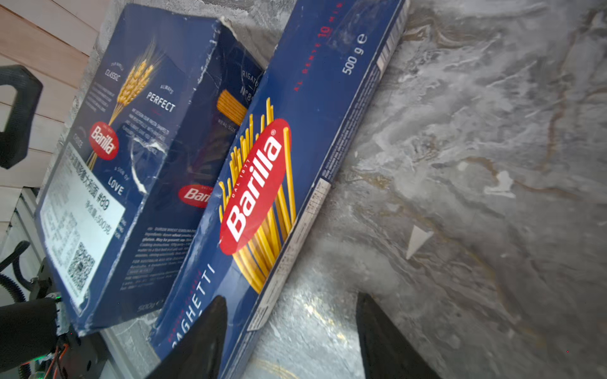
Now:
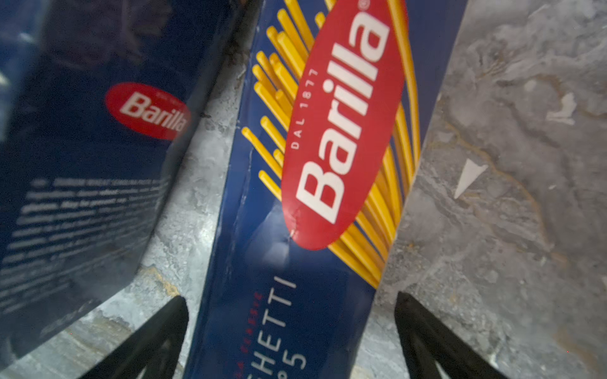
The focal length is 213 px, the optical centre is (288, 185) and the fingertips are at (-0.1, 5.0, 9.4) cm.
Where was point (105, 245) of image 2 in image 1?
[171, 265]
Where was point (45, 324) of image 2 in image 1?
[141, 304]
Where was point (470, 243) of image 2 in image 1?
[426, 303]
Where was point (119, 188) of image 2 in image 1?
[181, 233]
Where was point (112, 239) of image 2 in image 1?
[176, 262]
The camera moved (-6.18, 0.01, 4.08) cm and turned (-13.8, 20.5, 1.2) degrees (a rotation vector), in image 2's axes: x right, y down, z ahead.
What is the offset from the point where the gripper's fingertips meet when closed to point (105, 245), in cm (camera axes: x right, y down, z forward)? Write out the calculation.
Same point in image 1: (171, 265)
Lens distortion: small
Without the rotation = (171, 265) rotated by (13.8, -20.5, -1.2) degrees = (58, 230)
Shift in x = 58 − 105 = -47 px
Pixels from centre = 58 − 288 = -230 px
Depth = (focal length × move right − pixels from centre × move ahead) ÷ shift = (213 × (-6.18) − (-230) × 4.08) ÷ (-47) = (-1316.34 − (-938.4)) ÷ (-47) = -377.94 ÷ (-47) = 8.0 cm
Right of the camera = (x − centre x) × depth ÷ focal length = (105 − 288) × 8.0 ÷ 213 = -6.9 cm
Down from the camera = (y − centre y) × depth ÷ focal length = (245 − 185) × 8.0 ÷ 213 = 2.3 cm
From the fingertips = (right, down, depth) − fingertips = (-6.9, 2.3, 8.0) − (-0.1, 5.0, 9.4) = (-6.8, -2.7, -1.4) cm
Between the fingers? no
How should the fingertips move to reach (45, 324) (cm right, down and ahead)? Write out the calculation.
Same point in image 1: (141, 304)
Lens distortion: small, but non-square pixels can throw off triangulation
Depth by eye ≈ 7.8 cm
Right of the camera ≈ -8.9 cm
Down from the camera ≈ 4.8 cm
From the fingertips = (right, down, depth) − fingertips = (-8.9, 4.8, 7.8) − (-0.1, 5.0, 9.4) = (-8.8, -0.2, -1.6) cm
Between the fingers? no
